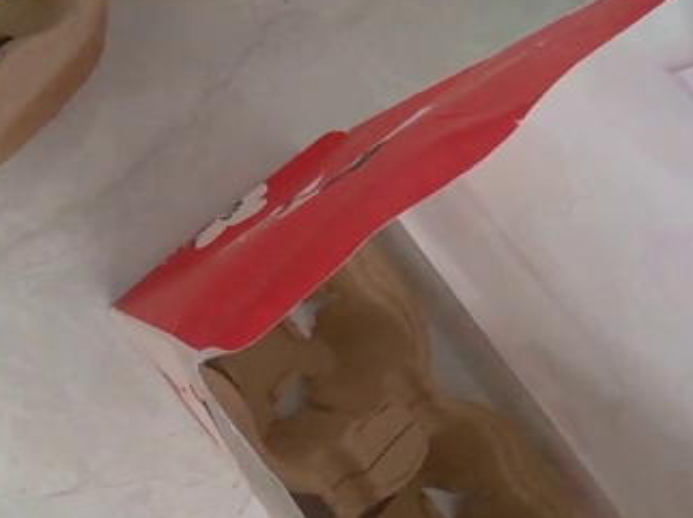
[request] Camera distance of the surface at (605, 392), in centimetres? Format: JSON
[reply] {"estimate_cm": 30}
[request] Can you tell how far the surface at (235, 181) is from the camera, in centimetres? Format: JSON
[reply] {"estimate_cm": 37}
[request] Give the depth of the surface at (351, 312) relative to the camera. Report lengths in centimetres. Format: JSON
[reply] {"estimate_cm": 36}
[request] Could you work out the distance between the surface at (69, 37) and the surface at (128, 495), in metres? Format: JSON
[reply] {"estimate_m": 0.19}
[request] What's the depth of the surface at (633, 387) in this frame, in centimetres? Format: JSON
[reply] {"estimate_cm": 29}
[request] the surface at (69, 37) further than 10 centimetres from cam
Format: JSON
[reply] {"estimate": true}
